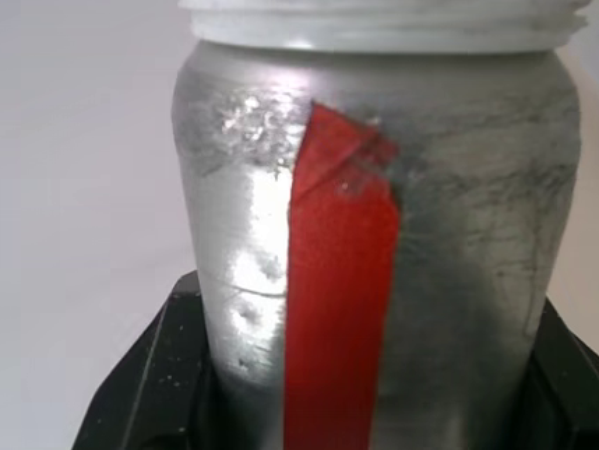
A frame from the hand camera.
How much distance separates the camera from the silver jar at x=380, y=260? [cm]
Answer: Maybe 5.4 centimeters.
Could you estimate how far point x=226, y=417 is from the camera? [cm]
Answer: Close to 6.8 centimeters.
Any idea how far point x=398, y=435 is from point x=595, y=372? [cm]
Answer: Roughly 2.6 centimeters.
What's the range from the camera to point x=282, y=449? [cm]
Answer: Depth: 6.4 centimeters.
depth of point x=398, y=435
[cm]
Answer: Approximately 6.1 centimeters.
